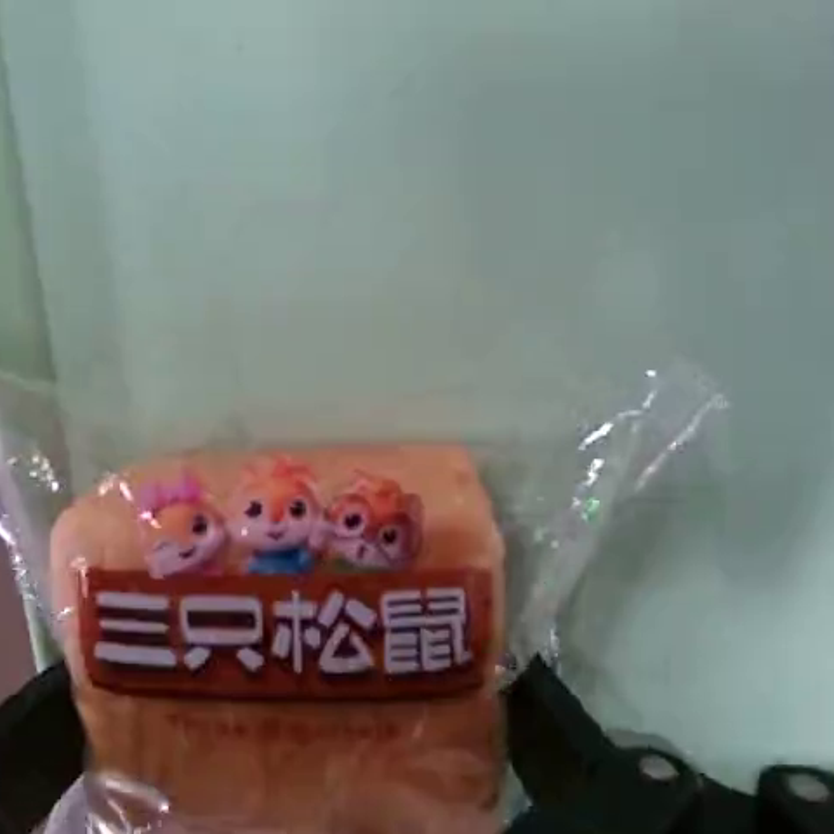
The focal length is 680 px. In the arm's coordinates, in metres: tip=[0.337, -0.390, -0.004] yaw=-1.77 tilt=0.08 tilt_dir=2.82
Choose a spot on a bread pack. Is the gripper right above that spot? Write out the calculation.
Bread pack: at (285, 617)
Spot straight below the gripper: (309, 645)
Offset right in the picture ≈ 0.000 m
Offset up in the picture ≈ 0.032 m
Picture right, in the arm's axes = (cos(yaw), sin(yaw)) = (cos(-1.77), sin(-1.77)) = (-0.198, -0.980)
Picture up, in the arm's axes = (-sin(yaw), cos(yaw)) = (0.980, -0.198)
Move = offset right × picture right + offset up × picture up = 0.000 × (-0.198, -0.980) + 0.032 × (0.980, -0.198) = (0.031, -0.006) m
New position = tip + move = (0.337, -0.390) + (0.031, -0.006) = (0.368, -0.396) m
Distance to move = √(0.031² + (-0.006)²) = 0.032 m
Lined up (within 0.02 m)? 0.032 ≥ 0.02, so no
